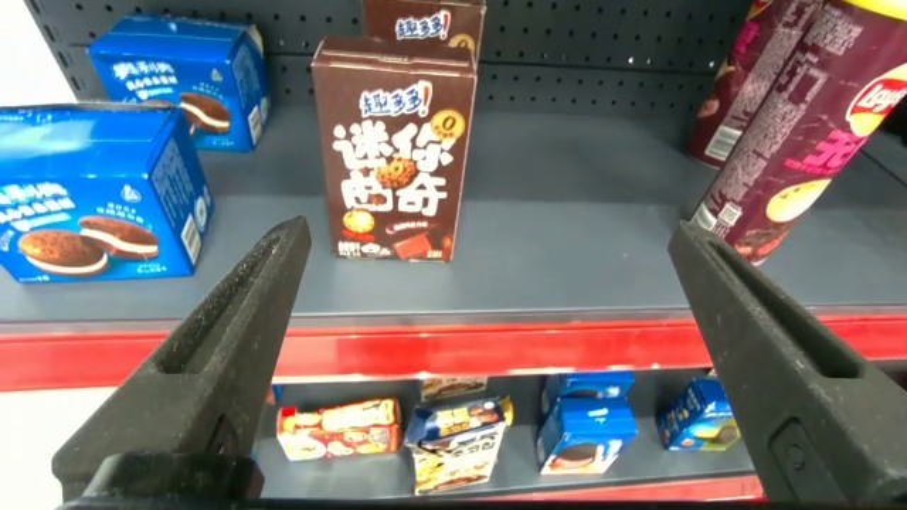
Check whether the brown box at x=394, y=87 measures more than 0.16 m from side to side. no
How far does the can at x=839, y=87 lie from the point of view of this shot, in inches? The camera sees the can at x=839, y=87 at a depth of 10.5 in.
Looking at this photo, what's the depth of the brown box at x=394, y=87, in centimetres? The camera sees the brown box at x=394, y=87 at a depth of 25.8 cm.
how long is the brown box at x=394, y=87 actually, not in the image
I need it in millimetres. Measured along its longest side, the brown box at x=394, y=87 is about 150 mm.
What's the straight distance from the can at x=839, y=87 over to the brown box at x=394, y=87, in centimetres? The vector from the can at x=839, y=87 to the brown box at x=394, y=87 has a length of 25.9 cm.
